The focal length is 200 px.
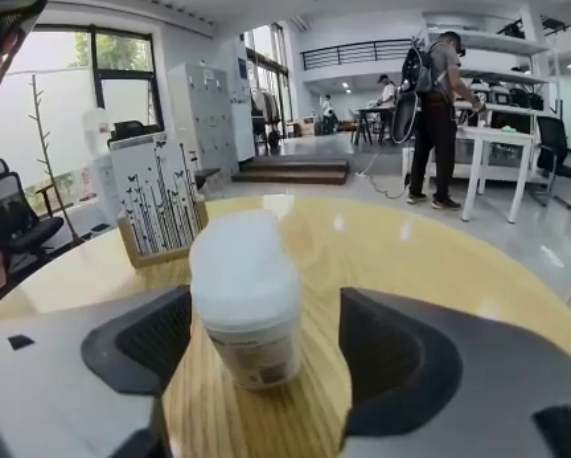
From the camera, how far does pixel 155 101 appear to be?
2.213 m

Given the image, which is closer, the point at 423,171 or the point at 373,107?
the point at 423,171

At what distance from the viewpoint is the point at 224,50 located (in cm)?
284.6

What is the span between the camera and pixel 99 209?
5.373 ft

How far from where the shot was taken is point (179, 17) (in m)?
1.708

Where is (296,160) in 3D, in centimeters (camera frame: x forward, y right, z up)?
(317.9, 20.3, 112.3)

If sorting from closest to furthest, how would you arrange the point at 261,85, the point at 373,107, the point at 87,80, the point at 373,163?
the point at 87,80 < the point at 373,163 < the point at 373,107 < the point at 261,85

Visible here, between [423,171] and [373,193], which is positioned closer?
[423,171]

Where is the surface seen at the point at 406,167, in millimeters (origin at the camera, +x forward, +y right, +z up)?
(2526, 1718, 799)

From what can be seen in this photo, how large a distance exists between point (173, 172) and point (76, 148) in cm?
257.7

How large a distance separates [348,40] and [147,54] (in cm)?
524.8

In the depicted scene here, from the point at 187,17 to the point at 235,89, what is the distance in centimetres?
151.2

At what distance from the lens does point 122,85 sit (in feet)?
5.588

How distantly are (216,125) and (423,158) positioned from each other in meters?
2.717

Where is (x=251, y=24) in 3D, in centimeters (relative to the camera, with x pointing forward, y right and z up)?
(223.5, -46.8, 337.6)

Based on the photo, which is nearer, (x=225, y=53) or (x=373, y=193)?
(x=373, y=193)

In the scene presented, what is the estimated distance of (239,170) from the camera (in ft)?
11.135

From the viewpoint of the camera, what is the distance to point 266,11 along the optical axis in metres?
2.028

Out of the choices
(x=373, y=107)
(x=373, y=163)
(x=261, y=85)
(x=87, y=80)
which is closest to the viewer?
(x=87, y=80)

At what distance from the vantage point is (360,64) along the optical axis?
14.164 feet

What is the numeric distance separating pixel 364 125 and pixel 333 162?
183.1 centimetres

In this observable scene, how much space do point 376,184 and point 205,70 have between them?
2875 mm

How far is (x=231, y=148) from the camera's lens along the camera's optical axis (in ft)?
10.072
